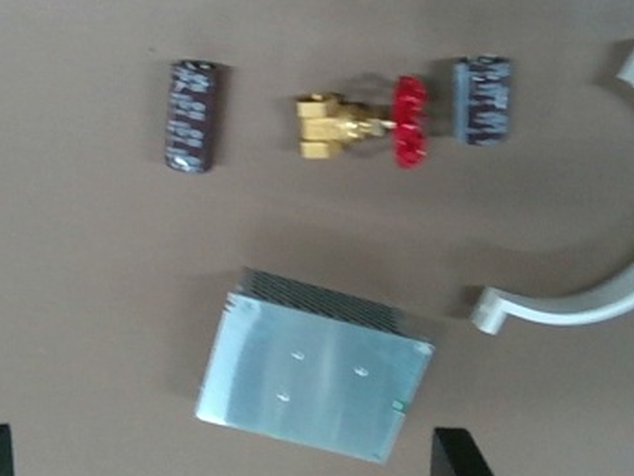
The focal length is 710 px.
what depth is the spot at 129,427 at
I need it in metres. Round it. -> 0.52 m.
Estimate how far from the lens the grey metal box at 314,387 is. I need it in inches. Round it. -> 18 in.
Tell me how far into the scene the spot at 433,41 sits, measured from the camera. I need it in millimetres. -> 413 mm.
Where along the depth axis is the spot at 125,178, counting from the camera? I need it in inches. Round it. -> 17 in.
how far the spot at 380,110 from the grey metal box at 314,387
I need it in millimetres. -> 179 mm.
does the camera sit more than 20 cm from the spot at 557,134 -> Yes.
